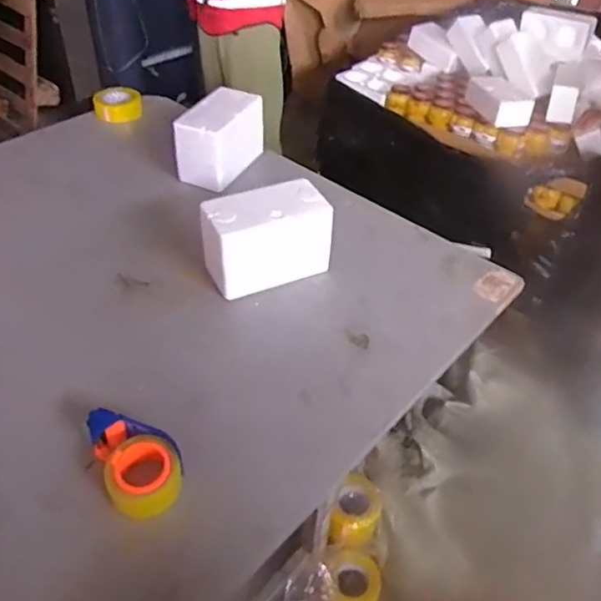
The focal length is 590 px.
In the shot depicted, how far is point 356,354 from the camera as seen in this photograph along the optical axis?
1017 mm

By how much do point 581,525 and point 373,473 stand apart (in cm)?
50.9

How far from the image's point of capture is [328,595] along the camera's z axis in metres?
1.291

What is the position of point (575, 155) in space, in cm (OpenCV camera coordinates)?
(85.1, -44.8, 178.6)

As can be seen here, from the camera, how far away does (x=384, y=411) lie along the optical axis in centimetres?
93.6

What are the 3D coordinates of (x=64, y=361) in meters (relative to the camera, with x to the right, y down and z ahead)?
(-0.407, 0.105, 1.025)

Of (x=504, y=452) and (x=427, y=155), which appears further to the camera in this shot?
(x=427, y=155)

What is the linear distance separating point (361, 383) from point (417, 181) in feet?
4.246

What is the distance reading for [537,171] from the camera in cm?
178.9

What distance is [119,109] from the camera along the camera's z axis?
1639mm

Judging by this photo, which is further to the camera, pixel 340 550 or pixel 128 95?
pixel 128 95

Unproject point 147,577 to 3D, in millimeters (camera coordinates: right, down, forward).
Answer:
(-203, 366, 802)

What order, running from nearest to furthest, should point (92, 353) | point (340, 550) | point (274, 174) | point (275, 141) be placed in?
point (92, 353) < point (340, 550) < point (274, 174) < point (275, 141)

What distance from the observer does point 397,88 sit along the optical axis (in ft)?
6.691

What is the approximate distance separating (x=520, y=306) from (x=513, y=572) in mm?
1020

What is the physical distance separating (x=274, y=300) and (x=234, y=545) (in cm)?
47.1

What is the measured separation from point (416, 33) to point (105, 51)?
1388mm

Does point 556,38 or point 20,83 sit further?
point 20,83

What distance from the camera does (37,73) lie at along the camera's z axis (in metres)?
2.480

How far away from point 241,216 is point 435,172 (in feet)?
3.945

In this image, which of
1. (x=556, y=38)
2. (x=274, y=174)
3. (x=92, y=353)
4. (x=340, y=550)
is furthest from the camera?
(x=556, y=38)

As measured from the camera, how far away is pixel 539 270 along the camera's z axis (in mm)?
1897

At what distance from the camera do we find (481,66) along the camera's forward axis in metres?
2.039
